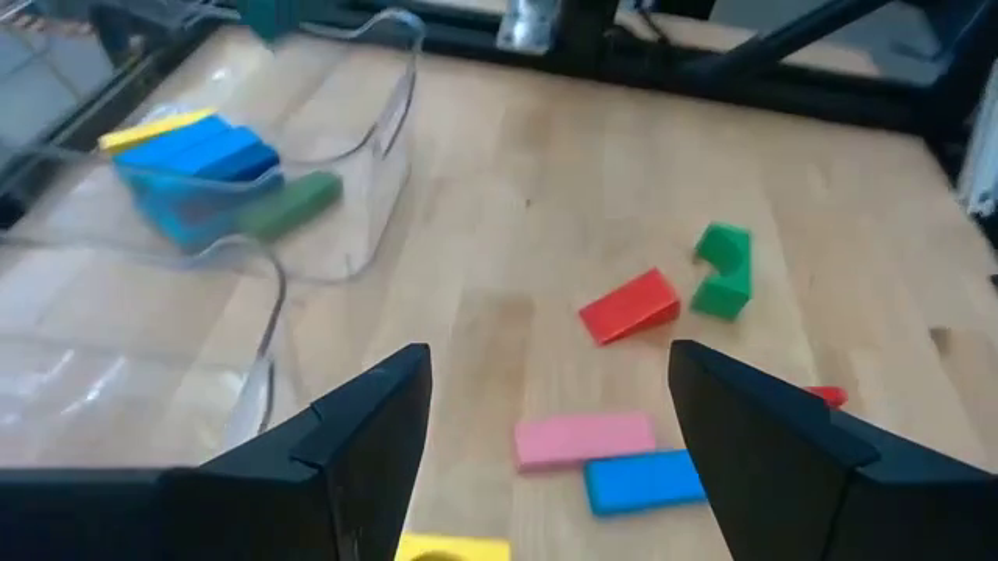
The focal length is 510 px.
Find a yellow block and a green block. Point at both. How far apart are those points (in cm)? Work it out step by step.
Yellow block: pixel (122, 139), depth ≈ 35.0 cm
Green block: pixel (722, 296), depth ≈ 33.0 cm
Difference across the image ≈ 42.5 cm
Depth difference = 35.0 - 33.0 = 2.0 cm
Straight-line distance = √(difference across the image² + depth difference²) = √(42.5² + 2.0²) = 42.5 cm
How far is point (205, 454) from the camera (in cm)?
25.8
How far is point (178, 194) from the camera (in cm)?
31.7
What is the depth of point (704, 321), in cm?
34.2
